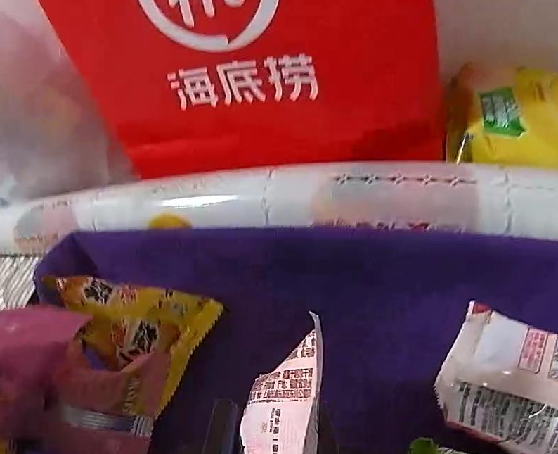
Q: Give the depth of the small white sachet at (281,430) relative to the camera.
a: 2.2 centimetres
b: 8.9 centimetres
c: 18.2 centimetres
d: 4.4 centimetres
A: b
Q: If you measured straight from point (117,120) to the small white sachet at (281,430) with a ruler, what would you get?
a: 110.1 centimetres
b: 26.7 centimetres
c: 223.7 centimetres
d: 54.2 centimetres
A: b
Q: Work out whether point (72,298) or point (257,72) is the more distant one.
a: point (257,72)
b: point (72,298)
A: a
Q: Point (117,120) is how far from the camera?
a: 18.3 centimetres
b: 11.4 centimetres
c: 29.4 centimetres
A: c
